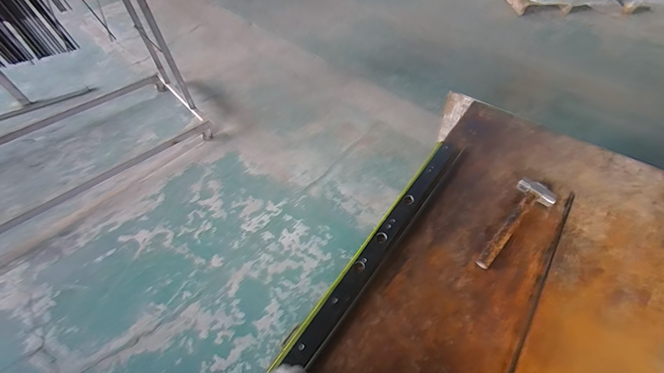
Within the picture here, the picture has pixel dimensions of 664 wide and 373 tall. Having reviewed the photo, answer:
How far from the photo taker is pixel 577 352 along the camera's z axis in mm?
628

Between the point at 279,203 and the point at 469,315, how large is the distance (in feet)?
4.136

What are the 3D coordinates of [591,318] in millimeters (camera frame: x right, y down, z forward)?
(580, 295, 675)

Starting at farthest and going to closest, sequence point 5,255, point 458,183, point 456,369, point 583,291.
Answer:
point 5,255 > point 458,183 > point 583,291 > point 456,369

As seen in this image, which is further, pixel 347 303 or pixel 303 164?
pixel 303 164

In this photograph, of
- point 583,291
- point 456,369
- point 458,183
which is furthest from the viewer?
point 458,183

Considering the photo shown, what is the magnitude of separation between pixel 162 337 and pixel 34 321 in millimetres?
660

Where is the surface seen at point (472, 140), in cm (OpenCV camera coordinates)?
(46.8, -15.4, 100.3)

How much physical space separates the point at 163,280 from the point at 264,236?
1.743 feet

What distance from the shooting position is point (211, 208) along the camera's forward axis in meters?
1.763

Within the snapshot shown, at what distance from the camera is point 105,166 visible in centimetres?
201.4

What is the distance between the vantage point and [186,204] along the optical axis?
176.7 centimetres

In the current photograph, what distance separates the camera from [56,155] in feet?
6.851

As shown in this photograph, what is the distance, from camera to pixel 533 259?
753 mm

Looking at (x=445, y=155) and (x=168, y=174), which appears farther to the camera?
(x=168, y=174)

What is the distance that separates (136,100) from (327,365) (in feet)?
8.143

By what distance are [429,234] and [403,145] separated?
1.350 m

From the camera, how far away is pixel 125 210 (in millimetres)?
1777

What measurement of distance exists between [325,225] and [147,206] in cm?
105.9

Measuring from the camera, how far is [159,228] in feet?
5.496

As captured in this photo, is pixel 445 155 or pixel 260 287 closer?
pixel 445 155

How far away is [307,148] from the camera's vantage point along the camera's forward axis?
2.050m

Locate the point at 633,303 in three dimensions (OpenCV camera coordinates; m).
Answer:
(0.689, 0.268, 0.688)
